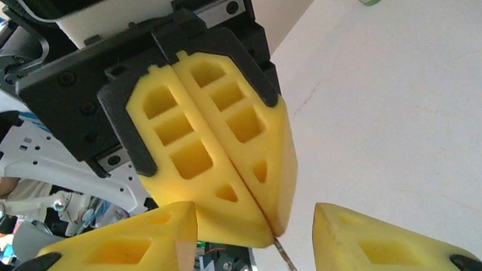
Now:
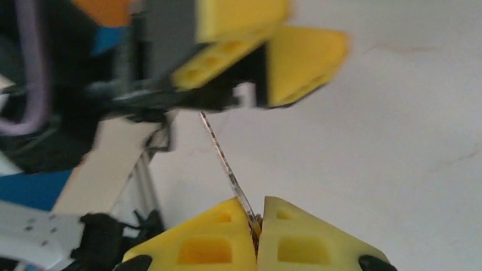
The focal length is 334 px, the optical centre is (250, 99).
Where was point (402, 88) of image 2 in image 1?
out of view
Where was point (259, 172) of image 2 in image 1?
[351, 156]
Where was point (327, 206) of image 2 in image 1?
[440, 213]
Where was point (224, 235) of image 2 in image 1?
on the gripper
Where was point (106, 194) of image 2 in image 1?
hidden
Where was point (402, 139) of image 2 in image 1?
out of view
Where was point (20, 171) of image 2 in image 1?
moved
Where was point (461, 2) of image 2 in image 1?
out of view
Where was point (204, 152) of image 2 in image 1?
hidden
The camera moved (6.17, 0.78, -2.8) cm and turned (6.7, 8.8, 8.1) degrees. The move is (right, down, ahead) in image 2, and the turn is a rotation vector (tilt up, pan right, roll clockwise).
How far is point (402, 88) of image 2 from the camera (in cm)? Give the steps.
Match in image 1: out of view, so can't triangulate
Estimated depth ~ 32.2 cm
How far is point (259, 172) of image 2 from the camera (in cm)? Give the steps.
Match in image 1: (351, 156)
Lens distortion: small
With the camera's turn undone = (351, 156) rotated by (-6.7, -8.8, -8.1) degrees = (309, 183)
Shift in x = 309 - 259 = 50 px
Pixels from centre = 309 - 250 = 59 px
Depth = (focal length * move right - pixels from centre * move ahead) / shift = (334 * 6.17 - 59 * (-2.8)) / 50 = (2060.78 - (-165.2)) / 50 = 2225.98 / 50 = 44.5 cm
